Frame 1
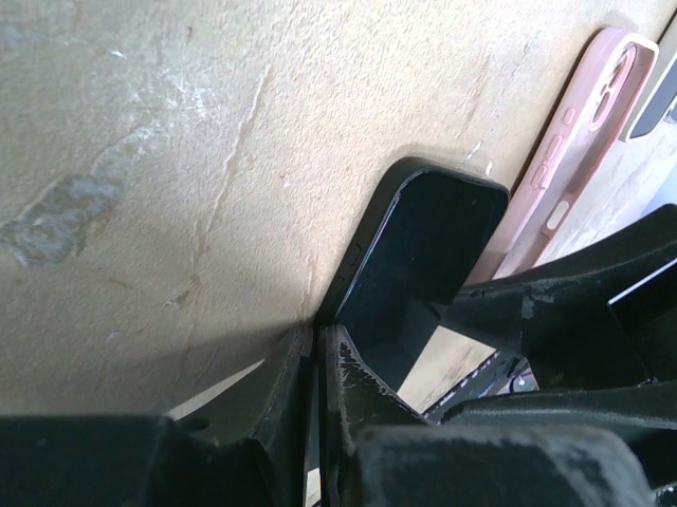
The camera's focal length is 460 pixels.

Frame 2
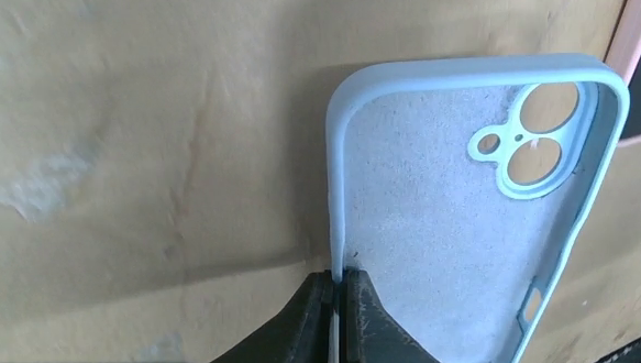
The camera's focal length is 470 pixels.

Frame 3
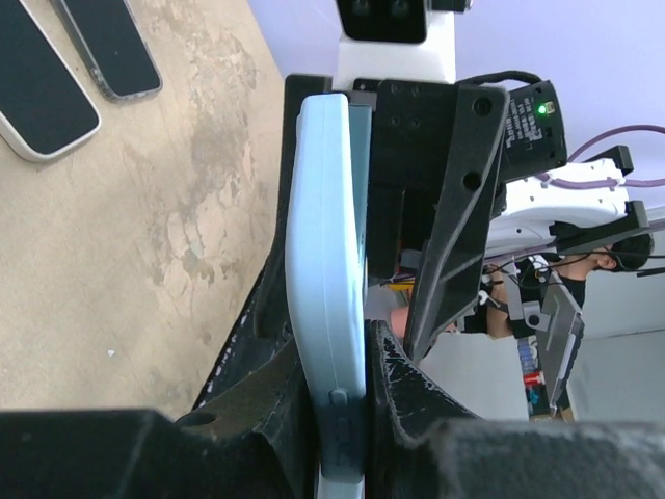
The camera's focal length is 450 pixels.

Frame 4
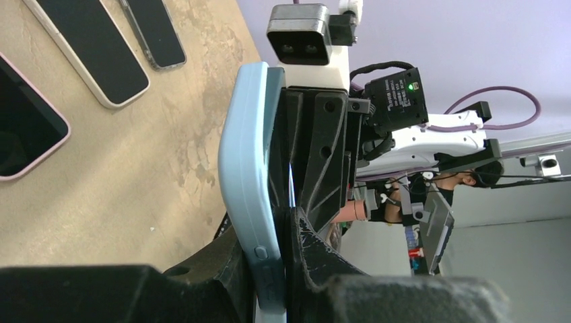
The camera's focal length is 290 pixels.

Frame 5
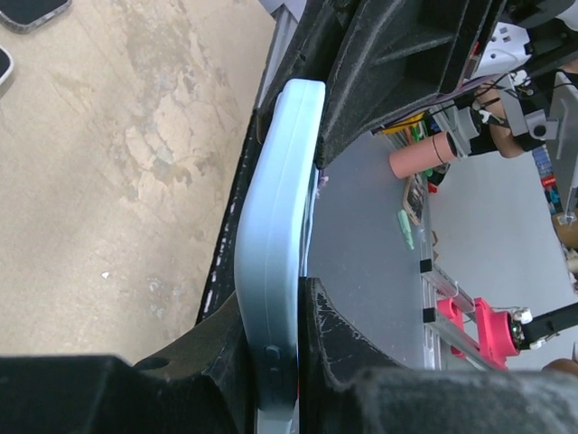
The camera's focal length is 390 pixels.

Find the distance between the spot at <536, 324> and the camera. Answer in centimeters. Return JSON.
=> {"answer_cm": 93.4}
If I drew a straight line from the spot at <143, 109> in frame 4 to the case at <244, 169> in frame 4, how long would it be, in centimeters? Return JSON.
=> {"answer_cm": 34.3}
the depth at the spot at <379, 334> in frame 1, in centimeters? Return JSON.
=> {"answer_cm": 17.1}
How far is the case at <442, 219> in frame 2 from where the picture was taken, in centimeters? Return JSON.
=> {"answer_cm": 14.4}
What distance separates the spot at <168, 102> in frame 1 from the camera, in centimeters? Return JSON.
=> {"answer_cm": 7.6}
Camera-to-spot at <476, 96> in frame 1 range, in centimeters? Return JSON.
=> {"answer_cm": 14.6}
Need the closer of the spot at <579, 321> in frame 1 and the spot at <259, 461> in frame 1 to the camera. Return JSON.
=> {"answer": "spot at <259, 461> in frame 1"}
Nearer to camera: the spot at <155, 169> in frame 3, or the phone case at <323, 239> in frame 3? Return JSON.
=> {"answer": "phone case at <323, 239> in frame 3"}
